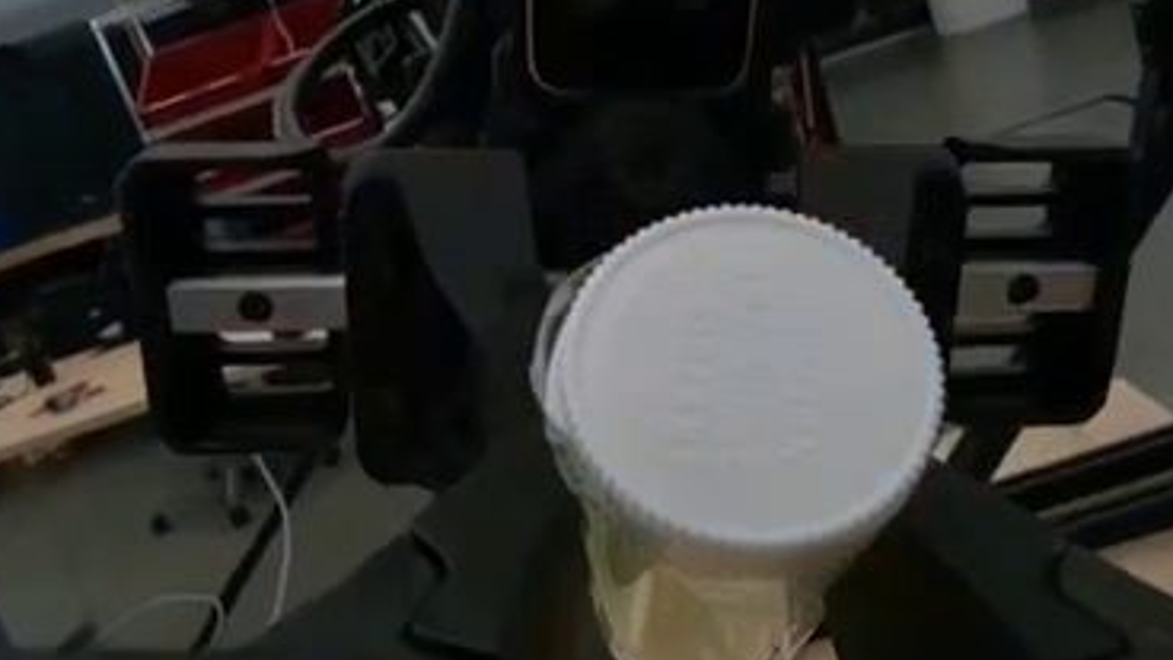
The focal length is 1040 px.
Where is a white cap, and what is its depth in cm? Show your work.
Position in the image: (741, 374)
Endpoints: (583, 291), (914, 484)
Apparent span = sqrt((914 - 583)^2 + (484 - 291)^2) = 383 px
Physical span ≈ 2.6 cm
Distance = focal length * physical span / apparent span = 1040 * 2.6 / 383 = 7.1 cm
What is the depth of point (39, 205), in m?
4.643
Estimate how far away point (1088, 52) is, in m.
5.015
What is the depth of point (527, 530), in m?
0.077
